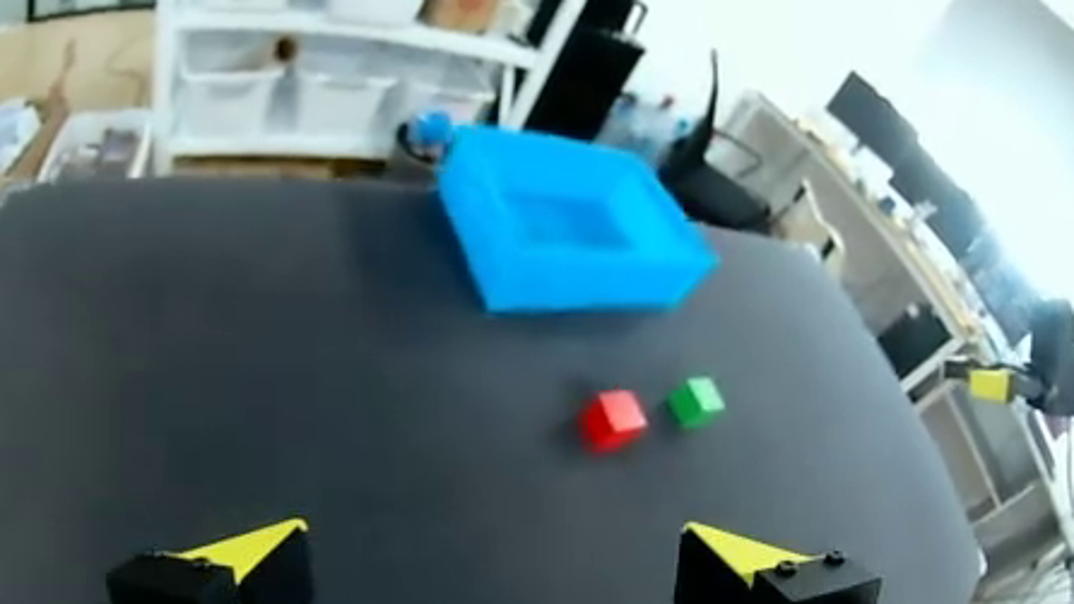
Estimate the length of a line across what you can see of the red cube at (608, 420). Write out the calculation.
Physical span ≈ 4.4 cm
Edge pixels: (582, 434), (638, 406)
Span in the image = √((638 − 582)² + (434 − 406)²) = 63 px
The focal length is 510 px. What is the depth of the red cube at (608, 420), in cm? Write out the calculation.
Depth = focal length × physical span ÷ span in the image = 510 × 4.4 ÷ 63 = 35.6 cm
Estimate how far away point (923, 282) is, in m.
1.710
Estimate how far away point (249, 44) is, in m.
1.164
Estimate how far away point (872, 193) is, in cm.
194.8
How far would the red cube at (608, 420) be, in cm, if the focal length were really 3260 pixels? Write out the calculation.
Depth = focal length × physical span ÷ span in the image = 3260 × 4.4 ÷ 63 = 227.7 cm
